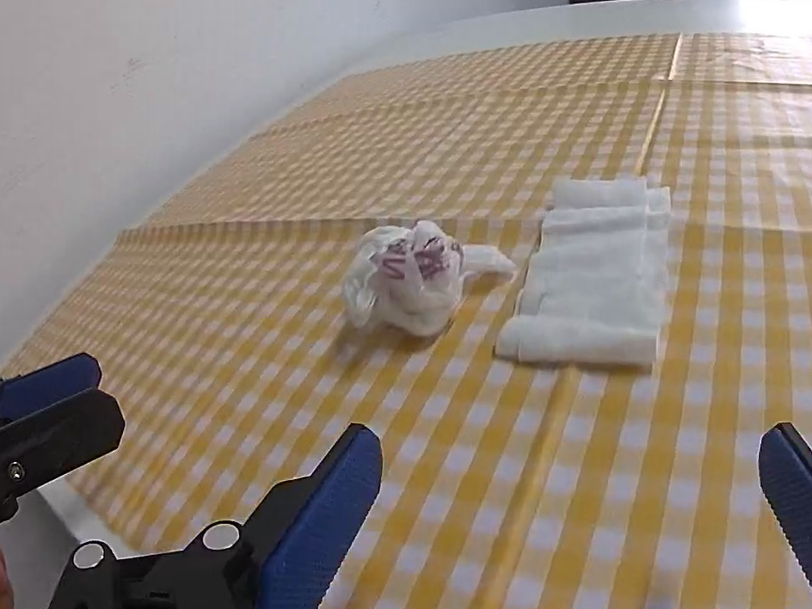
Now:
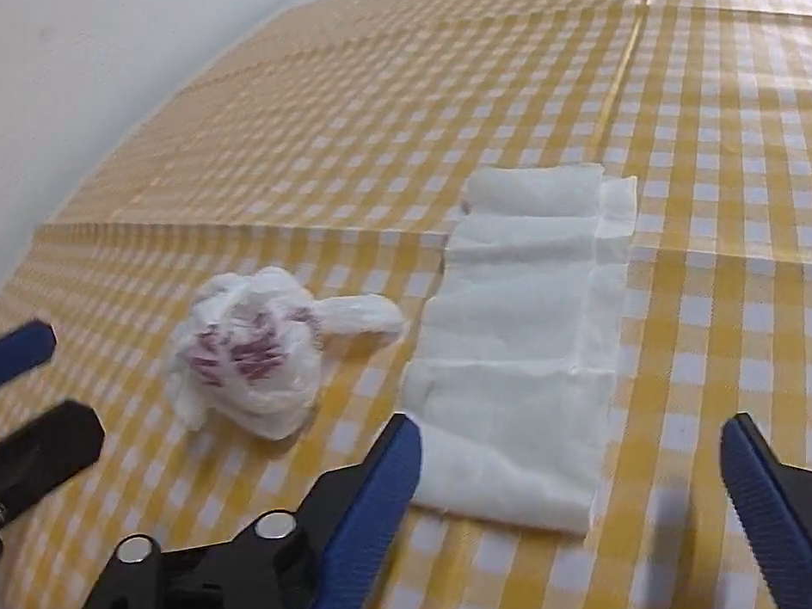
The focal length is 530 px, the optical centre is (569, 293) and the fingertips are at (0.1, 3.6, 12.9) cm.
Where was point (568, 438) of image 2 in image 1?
[641, 305]
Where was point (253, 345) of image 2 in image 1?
[430, 252]
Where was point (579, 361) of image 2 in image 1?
[642, 274]
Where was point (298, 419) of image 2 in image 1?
[441, 322]
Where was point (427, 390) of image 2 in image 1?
[540, 296]
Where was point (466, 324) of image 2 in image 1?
[561, 266]
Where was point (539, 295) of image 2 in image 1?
[611, 246]
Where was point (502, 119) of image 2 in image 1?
[567, 157]
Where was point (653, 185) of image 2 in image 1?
[680, 194]
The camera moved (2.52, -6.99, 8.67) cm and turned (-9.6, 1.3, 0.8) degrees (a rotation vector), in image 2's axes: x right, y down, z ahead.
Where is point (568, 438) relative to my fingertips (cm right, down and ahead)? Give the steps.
Same point in image 1: (641, 305)
Lens distortion: small
Without the rotation = (641, 305) rotated by (9.6, -1.3, -0.8) degrees = (629, 215)
Parallax in y = 215 - 438 = -223 px
Pixels from centre = 215 - 293 = -78 px
Depth = (focal length × move down - pixels from centre × move ahead) / parallax = (530 × (-6.99) - (-78) × 8.67) / (-223) = (-3704.7 - (-676.26)) / (-223) = -3028.44 / (-223) = 13.6 cm
Right of the camera = (x - centre x) × depth / focal length = (568 - 569) × 13.6 / 530 = 0.0 cm
Down from the camera = (y - centre y) × depth / focal length = (438 - 293) × 13.6 / 530 = 3.7 cm
From the fingertips = (right, down, depth) - fingertips = (0.0, 3.7, 13.6) - (0.1, 3.6, 12.9) = (-0.1, 0.1, 0.7) cm
Between the fingers? maybe
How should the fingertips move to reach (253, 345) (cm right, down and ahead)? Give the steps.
Same point in image 1: (430, 252)
Lens distortion: significant, but it mostly cancels in the depth
Without the rotation = (430, 252) rotated by (9.6, -1.3, -0.8) degrees = (412, 162)
Parallax in y = 162 - 345 = -183 px
Pixels from centre = 162 - 293 = -131 px
Depth = (focal length × move down - pixels from centre × move ahead) / parallax = (530 × (-6.99) - (-131) × 8.67) / (-183) = (-3704.7 - (-1135.77)) / (-183) = -2568.93 / (-183) = 14.0 cm
Right of the camera ≈ -9.6 cm
Down from the camera ≈ 1.6 cm
From the fingertips = (right, down, depth) - fingertips = (-9.6, 1.6, 14.0) - (0.1, 3.6, 12.9) = (-9.7, -2.0, 1.1) cm
Between the fingers? no
